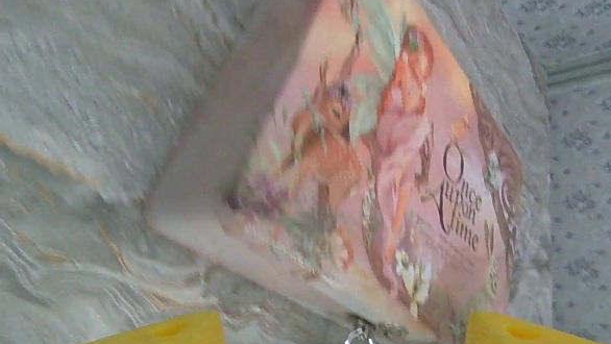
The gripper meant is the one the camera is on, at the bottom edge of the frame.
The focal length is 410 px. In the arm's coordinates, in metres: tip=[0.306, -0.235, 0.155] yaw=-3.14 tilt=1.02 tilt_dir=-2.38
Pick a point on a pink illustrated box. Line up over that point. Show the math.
Pink illustrated box: pixel (355, 139)
Going straight down, the gripper lands at: (107, 295)
Offset right in the picture ~ 0.069 m
Offset up in the picture ~ 0.072 m
Picture right, in the arm's axes = (cos(yaw), sin(yaw)) = (cos(-3.14), sin(-3.14)) = (-1.000, -0.002)
Picture up, in the arm's axes = (-sin(yaw), cos(yaw)) = (0.002, -1.000)
Move = offset right * picture right + offset up * picture up = 0.069 * (-1.000, -0.002) + 0.072 * (0.002, -1.000) = (-0.069, -0.072) m
Target = tip + move = (0.306, -0.235) + (-0.069, -0.072) = (0.237, -0.307) m
Length of the move = sqrt((-0.069)**2 + (-0.072)**2) = 0.100 m
Lined up already (within 0.02 m)? 0.100 >= 0.02, so no
